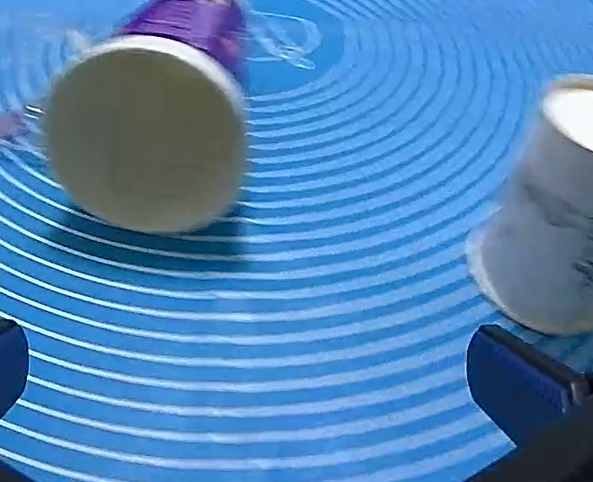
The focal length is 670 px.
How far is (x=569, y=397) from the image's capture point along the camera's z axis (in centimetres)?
10.0

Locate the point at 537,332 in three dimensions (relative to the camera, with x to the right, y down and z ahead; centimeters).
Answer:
(9.0, 3.5, 23.8)

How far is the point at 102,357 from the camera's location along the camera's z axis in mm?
217

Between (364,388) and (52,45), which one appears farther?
(52,45)

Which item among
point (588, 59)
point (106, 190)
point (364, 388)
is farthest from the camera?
point (588, 59)

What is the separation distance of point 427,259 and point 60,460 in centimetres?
15.3

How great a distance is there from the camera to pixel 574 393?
0.10m

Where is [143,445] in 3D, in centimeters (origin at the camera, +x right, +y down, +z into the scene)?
(-4.6, 6.4, 19.7)

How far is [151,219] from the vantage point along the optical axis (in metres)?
0.25

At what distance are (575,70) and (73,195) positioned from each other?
11.61 inches

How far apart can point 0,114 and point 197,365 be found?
0.17 metres

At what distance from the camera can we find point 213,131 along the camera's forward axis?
228 millimetres

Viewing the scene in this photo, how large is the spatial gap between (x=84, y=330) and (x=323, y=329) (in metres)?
0.08

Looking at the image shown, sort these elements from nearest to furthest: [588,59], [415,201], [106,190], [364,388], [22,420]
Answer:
[22,420]
[364,388]
[106,190]
[415,201]
[588,59]

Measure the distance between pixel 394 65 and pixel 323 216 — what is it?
12.7cm

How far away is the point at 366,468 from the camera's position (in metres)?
0.20

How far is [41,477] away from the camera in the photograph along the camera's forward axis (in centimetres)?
18.4

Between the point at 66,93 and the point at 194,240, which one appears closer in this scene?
the point at 66,93

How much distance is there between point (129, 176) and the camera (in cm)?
24.0

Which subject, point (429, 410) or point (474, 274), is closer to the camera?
point (429, 410)

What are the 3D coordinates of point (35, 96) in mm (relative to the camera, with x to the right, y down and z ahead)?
(-132, -71, 315)

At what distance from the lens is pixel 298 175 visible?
28.8 centimetres

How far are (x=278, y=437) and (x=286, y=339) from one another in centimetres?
3.8
